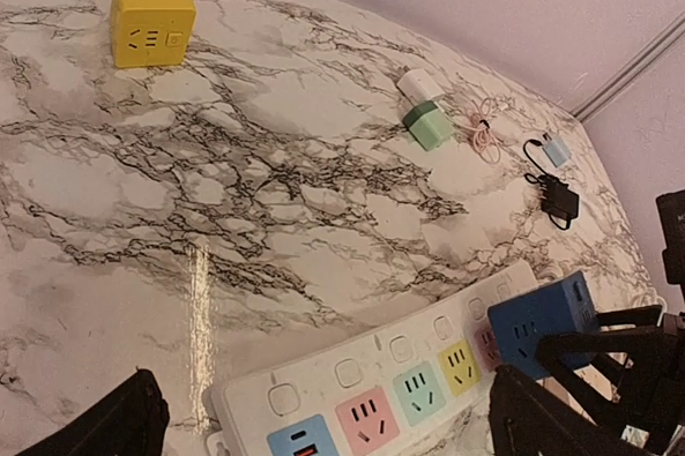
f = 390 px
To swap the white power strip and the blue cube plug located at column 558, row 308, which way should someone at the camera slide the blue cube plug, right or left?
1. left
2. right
1
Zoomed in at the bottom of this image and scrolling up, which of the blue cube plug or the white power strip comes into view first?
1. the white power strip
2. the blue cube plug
1
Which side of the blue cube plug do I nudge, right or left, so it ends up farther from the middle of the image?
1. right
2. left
2
